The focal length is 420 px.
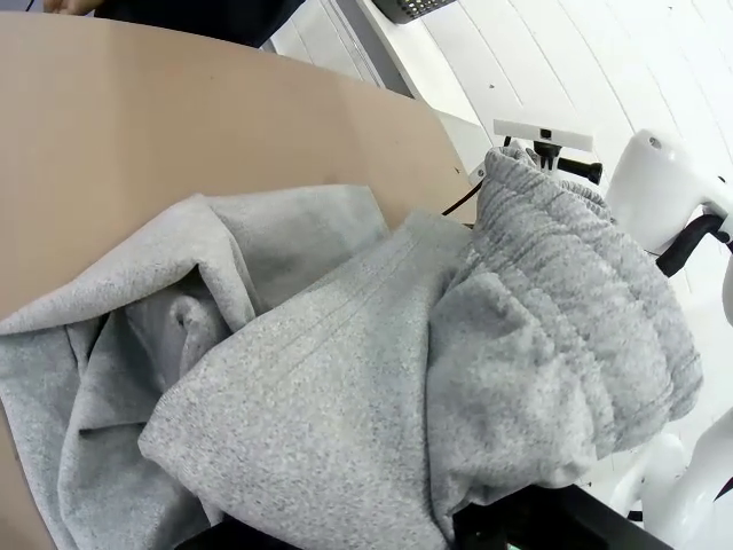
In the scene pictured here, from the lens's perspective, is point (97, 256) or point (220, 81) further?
point (220, 81)

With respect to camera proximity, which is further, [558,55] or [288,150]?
[558,55]

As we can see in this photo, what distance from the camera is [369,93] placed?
1.593 ft

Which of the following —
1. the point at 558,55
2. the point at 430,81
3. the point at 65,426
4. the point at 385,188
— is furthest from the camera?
the point at 558,55

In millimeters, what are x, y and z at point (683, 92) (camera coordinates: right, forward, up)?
(1391, 1286, 821)

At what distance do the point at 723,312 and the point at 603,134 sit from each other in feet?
3.25

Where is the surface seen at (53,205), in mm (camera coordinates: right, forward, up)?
(-139, 146, 33)

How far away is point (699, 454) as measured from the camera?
0.51 metres

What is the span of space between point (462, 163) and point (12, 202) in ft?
2.33

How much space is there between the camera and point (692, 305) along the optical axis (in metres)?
1.47

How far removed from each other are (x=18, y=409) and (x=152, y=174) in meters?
0.14

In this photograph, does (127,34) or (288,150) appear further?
(288,150)

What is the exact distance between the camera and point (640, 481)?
0.56 m

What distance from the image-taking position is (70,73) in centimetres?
16.5

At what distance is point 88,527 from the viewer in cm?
10.6

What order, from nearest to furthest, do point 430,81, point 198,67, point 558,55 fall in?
1. point 198,67
2. point 430,81
3. point 558,55

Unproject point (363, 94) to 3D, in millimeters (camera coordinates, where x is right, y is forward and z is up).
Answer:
(-2, 470, 226)

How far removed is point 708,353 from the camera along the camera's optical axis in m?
1.43

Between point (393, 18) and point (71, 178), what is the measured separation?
0.88 metres

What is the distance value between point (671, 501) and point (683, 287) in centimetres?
142.5

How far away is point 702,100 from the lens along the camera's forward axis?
4.112 ft

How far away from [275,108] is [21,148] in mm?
211

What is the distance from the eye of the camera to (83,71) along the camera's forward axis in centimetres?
17.3
